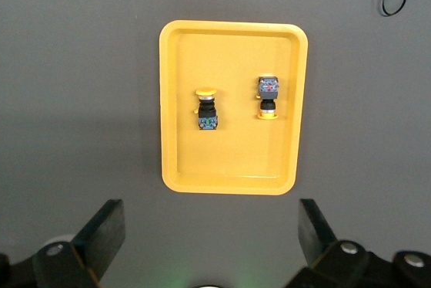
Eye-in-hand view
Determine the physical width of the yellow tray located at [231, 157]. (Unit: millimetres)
In reality, the yellow tray located at [231, 157] is 266 mm wide.

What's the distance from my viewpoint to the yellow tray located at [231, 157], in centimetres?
From the lens, the yellow tray located at [231, 157] is about 61.3 cm away.

